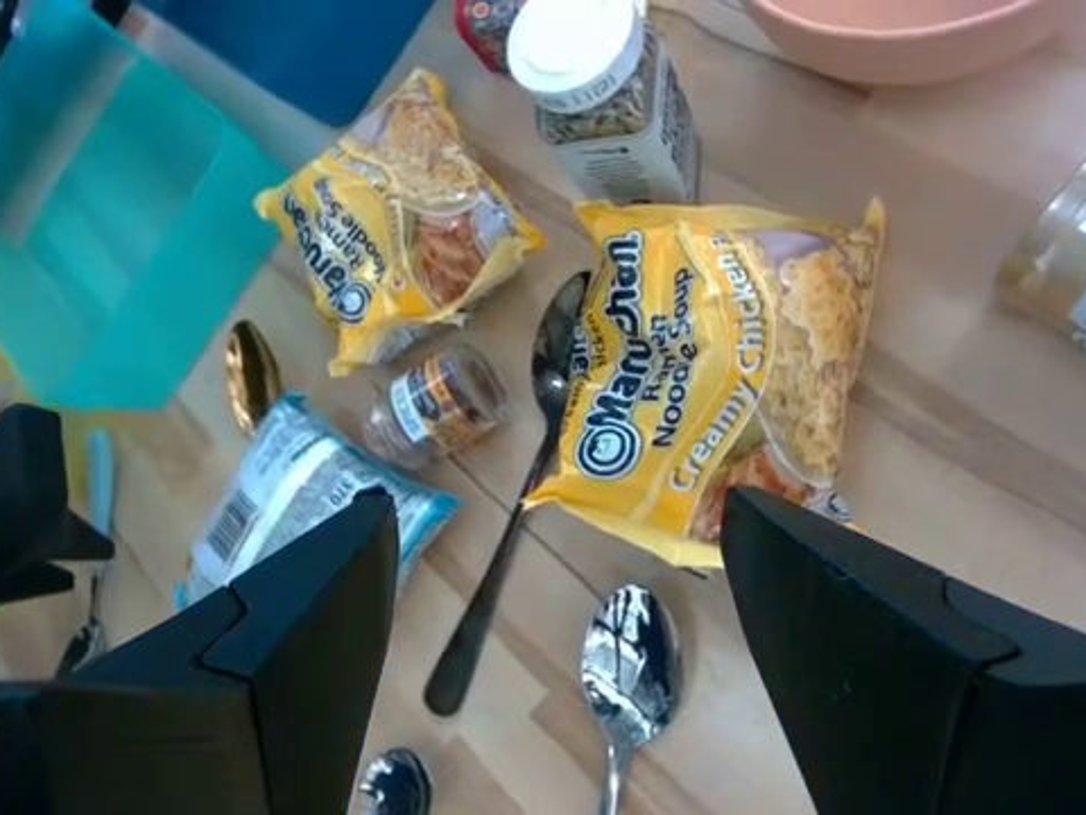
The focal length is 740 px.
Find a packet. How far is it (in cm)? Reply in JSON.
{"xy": [729, 295], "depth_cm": 24.8}
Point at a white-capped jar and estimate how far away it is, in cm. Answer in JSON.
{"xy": [589, 59], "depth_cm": 23.4}
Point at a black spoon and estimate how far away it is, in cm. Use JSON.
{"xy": [449, 687], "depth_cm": 32.6}
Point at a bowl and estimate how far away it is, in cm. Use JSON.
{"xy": [865, 41], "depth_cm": 23.1}
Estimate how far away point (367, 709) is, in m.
0.090
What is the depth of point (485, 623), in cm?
32.5
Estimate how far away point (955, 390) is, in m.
0.264
